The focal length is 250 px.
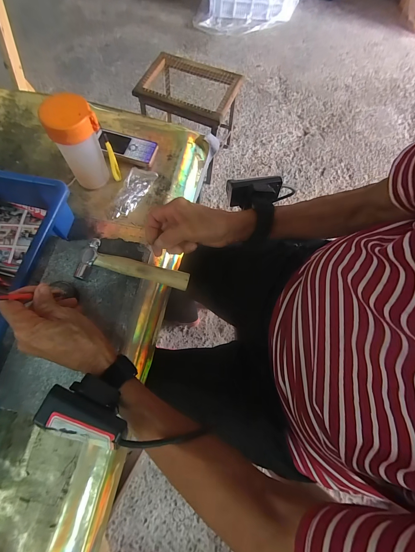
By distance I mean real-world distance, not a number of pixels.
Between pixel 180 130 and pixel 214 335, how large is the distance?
0.654 meters

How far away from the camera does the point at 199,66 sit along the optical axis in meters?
0.944

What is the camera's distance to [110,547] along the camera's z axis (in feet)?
2.048

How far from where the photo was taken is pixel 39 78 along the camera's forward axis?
126.0 centimetres

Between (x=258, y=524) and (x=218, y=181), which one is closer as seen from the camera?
(x=258, y=524)

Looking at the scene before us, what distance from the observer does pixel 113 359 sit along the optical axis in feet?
0.735

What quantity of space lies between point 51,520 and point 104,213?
438 millimetres

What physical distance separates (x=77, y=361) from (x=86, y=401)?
0.143ft

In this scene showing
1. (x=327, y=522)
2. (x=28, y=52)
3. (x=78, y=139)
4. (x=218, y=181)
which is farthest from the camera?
(x=28, y=52)

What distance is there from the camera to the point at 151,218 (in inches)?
12.73

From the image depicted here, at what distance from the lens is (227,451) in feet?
0.717

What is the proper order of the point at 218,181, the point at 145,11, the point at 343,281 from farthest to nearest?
the point at 145,11, the point at 218,181, the point at 343,281

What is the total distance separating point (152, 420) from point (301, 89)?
176.0cm

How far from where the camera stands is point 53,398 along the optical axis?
182 millimetres

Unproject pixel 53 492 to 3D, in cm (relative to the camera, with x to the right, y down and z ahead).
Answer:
(-19.1, 26.7, 27.2)

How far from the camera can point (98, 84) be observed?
4.326 feet

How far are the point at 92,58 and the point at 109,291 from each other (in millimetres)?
1735

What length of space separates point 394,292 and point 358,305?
33mm

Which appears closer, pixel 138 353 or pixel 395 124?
pixel 138 353

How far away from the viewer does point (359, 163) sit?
4.194ft

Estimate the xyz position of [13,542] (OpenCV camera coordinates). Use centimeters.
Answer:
(-22.6, 30.9, 24.9)

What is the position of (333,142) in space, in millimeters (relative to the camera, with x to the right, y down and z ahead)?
(599, -644, 1299)

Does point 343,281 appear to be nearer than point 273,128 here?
Yes
